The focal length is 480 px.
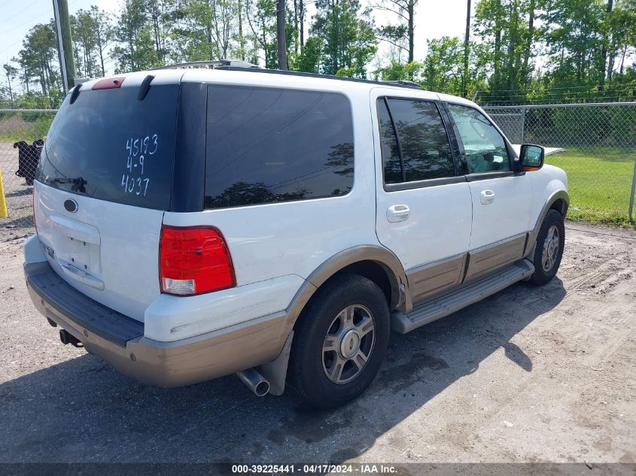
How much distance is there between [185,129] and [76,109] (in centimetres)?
120

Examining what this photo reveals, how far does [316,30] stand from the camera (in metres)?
42.1

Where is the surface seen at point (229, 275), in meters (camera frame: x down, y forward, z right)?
(0.19, 2.38, -0.44)

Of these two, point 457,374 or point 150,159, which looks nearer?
point 150,159

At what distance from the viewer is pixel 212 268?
7.63 feet

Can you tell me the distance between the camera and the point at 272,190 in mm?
2580

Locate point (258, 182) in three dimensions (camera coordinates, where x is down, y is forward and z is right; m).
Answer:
(-0.29, 2.53, -0.31)

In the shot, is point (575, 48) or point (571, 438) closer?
point (571, 438)

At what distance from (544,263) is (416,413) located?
2.97 metres

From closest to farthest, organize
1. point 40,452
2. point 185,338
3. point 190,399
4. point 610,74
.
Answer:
1. point 185,338
2. point 40,452
3. point 190,399
4. point 610,74

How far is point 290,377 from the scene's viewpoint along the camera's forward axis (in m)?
2.87

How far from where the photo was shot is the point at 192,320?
2285 mm

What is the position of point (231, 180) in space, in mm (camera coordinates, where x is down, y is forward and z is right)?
(-291, 2422, -435)

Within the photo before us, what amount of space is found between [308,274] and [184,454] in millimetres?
1228

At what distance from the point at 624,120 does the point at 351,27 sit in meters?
22.2

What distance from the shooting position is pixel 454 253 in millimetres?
3822

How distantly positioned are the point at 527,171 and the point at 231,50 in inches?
1622

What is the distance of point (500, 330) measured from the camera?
4.32 metres

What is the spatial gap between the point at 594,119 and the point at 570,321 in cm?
2142

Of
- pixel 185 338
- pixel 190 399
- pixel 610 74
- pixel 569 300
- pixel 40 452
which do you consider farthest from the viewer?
pixel 610 74

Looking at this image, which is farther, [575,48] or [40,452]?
[575,48]

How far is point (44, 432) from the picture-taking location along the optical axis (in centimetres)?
290

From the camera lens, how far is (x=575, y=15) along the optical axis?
34.6 m
